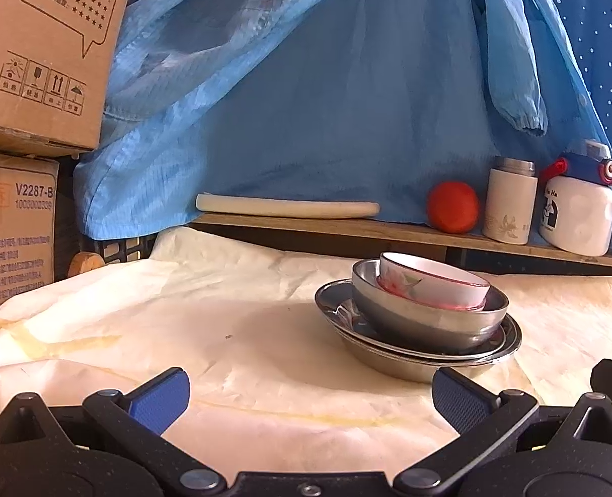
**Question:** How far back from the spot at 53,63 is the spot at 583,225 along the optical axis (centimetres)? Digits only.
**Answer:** 19.2

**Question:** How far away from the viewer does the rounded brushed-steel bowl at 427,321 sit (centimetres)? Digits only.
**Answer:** 23.7

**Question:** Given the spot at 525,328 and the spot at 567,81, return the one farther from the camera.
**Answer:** spot at 567,81

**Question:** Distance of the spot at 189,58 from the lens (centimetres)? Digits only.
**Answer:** 29.9

